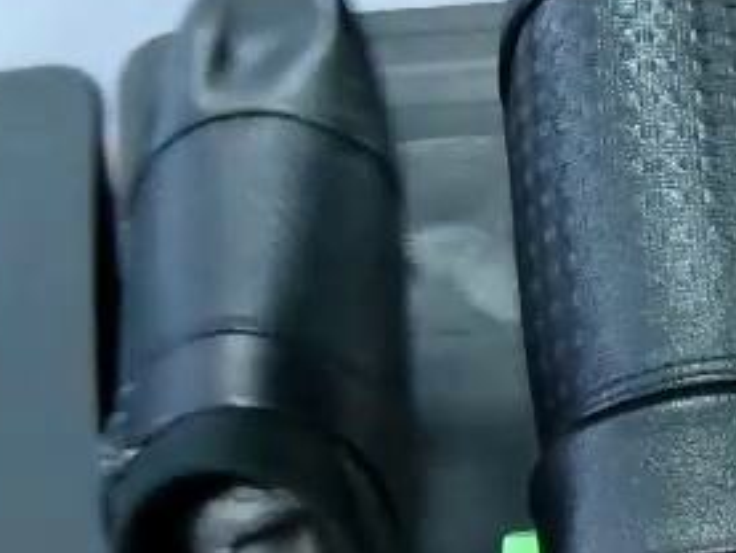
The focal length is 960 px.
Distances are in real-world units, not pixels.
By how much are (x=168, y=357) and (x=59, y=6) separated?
143.8 cm

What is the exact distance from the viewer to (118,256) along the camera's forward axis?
0.322m

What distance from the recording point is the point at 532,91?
0.468 feet

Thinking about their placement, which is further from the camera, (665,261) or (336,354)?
(336,354)

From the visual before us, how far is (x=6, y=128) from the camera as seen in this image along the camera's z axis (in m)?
0.323

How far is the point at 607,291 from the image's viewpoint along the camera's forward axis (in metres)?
0.121

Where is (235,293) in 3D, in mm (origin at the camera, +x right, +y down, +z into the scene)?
(-33, 4, 237)

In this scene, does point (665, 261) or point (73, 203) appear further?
point (73, 203)

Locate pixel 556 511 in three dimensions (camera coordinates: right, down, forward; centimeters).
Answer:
(2.3, 2.9, 11.6)

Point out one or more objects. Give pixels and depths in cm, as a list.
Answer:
- glossy black shoe [729,283]: 11.2 cm

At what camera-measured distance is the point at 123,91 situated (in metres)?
0.313

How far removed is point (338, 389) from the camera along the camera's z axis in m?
0.227

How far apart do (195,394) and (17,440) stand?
13.3 centimetres

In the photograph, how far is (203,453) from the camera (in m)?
0.205

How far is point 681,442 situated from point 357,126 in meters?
0.184

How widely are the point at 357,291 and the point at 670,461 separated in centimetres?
15.3

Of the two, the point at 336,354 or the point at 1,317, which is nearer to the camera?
the point at 336,354

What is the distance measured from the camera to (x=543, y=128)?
0.452ft
